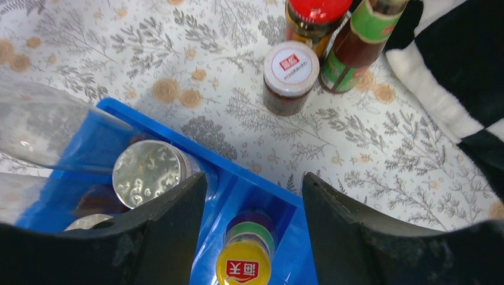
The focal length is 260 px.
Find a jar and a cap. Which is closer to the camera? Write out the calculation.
Jar: pixel (291, 60), depth ~ 28.2 cm
Cap: pixel (243, 262), depth ~ 15.1 cm
Depths: 15.1 < 28.2
Answer: cap
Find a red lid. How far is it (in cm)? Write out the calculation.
Location: (317, 15)
Endpoints: (294, 12), (345, 12)
Size in pixels = 345 - 294 = 51 px
Actual size ~ 5.0 cm
Distance = focal length * actual size / size in pixels = 260 * 5.0 / 51 = 25.5 cm
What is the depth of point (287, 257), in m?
0.332
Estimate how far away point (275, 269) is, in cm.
33.0
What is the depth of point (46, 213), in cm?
25.4
